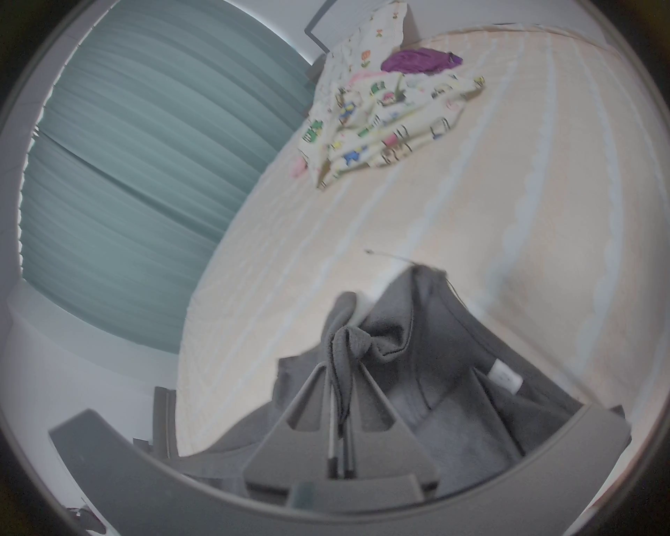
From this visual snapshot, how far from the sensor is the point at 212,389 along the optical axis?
327mm

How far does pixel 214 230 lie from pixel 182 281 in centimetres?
60.5

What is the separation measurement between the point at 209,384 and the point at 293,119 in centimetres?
169.1

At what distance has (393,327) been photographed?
0.115 meters

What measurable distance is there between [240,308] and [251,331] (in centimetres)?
10.1

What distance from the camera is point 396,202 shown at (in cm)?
18.6

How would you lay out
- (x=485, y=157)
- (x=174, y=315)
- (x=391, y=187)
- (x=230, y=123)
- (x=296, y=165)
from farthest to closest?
(x=174, y=315)
(x=230, y=123)
(x=296, y=165)
(x=391, y=187)
(x=485, y=157)

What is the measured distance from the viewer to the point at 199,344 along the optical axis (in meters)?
0.533

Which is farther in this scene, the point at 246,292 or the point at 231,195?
the point at 231,195

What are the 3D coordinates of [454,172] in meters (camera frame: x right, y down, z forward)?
(0.120, -0.096, 0.149)

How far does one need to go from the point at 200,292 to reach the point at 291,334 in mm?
1022

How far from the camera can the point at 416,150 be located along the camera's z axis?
195 millimetres

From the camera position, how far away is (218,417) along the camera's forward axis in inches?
10.41

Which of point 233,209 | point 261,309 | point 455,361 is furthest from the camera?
point 233,209

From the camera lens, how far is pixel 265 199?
2.011 ft

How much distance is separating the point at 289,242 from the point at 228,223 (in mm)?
1353

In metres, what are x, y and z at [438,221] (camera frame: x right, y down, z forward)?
(0.092, -0.041, 0.145)

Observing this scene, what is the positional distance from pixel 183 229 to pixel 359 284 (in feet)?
5.400

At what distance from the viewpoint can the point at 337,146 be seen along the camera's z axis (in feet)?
0.823

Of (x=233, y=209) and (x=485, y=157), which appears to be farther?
(x=233, y=209)

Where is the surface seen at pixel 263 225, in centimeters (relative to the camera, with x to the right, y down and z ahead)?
(-19.6, -11.5, 47.5)

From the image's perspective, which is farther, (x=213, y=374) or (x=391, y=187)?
(x=213, y=374)

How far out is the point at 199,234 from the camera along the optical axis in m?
1.278
